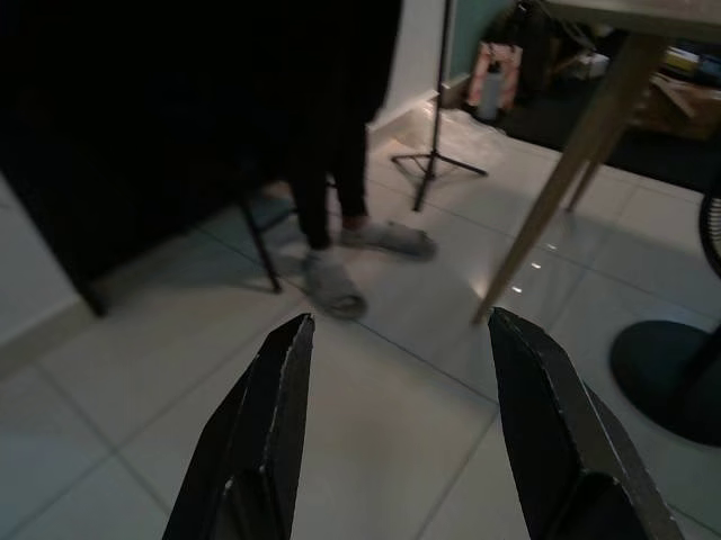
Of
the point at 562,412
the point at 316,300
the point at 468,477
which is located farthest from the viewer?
the point at 316,300

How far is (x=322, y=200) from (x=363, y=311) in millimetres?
276

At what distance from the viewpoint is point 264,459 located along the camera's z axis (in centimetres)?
6.8

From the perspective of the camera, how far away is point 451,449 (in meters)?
0.854

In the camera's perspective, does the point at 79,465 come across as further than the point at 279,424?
Yes

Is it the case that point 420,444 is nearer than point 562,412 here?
No

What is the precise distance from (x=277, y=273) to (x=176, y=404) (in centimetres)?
40.5

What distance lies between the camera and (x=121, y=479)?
2.656 feet

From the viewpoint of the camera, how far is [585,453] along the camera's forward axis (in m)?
0.068

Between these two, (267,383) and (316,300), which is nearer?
(267,383)

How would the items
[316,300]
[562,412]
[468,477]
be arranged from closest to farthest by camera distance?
[562,412] → [468,477] → [316,300]

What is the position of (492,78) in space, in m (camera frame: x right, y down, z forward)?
(0.496, -0.748, 1.796)

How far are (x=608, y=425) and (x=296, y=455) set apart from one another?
0.181ft

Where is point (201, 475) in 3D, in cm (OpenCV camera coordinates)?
(-2.4, 3.0, 6.8)

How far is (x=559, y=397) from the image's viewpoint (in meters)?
0.076

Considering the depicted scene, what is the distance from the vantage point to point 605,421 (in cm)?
7.3

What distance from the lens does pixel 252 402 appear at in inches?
3.02

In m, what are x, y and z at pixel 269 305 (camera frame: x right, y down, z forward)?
(-0.228, 0.085, 1.104)

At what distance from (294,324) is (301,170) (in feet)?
2.975

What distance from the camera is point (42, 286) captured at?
937 millimetres

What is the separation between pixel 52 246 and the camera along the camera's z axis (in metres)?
0.920

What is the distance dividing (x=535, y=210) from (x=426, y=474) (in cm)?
52.6

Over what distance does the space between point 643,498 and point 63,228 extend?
1.104 metres
